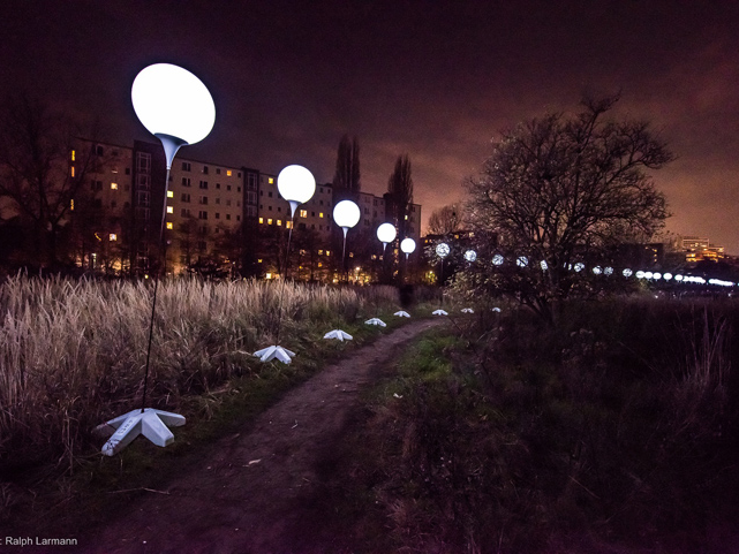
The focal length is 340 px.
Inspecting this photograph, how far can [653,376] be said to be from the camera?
406cm

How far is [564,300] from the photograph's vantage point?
6.78 m

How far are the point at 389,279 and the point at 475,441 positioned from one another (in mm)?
18750

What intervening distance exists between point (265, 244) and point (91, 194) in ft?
43.0

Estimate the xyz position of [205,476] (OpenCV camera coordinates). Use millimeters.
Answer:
(-1316, 1613, 2764)

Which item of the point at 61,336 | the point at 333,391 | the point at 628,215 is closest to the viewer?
the point at 61,336

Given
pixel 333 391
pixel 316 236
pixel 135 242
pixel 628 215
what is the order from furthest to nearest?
pixel 316 236 > pixel 135 242 > pixel 628 215 > pixel 333 391

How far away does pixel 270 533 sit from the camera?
84.0 inches

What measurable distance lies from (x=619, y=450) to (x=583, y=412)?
61 cm

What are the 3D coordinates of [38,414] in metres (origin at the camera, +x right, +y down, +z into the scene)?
(-2.68, 1.12, 2.83)

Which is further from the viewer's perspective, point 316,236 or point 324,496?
point 316,236

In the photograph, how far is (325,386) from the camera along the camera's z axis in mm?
5044

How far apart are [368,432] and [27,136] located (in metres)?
26.0

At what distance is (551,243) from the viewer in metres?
6.64

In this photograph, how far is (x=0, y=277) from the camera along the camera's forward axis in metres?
8.35

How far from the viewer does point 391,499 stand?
2374 millimetres

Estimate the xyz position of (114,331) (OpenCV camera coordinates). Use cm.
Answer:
(-328, 70, 446)

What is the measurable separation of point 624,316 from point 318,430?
257 inches

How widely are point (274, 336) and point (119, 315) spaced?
7.97ft

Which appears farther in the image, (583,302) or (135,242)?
(135,242)

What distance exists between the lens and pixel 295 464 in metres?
2.93

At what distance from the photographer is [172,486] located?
2612 millimetres

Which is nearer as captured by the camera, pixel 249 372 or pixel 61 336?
pixel 61 336
